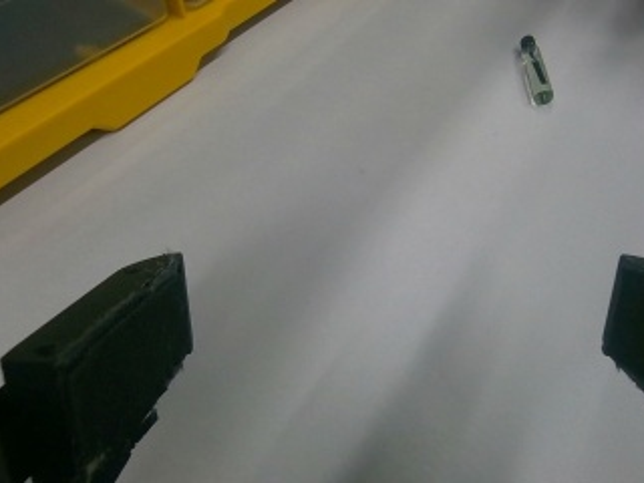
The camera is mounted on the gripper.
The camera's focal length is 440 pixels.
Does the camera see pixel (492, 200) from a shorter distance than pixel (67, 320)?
No.
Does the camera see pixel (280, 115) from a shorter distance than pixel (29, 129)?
No.
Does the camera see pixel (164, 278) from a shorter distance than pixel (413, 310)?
Yes.
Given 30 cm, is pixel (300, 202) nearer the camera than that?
Yes.
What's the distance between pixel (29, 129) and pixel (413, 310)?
~16.1 cm.
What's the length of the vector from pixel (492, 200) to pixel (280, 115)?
~11.0 cm.
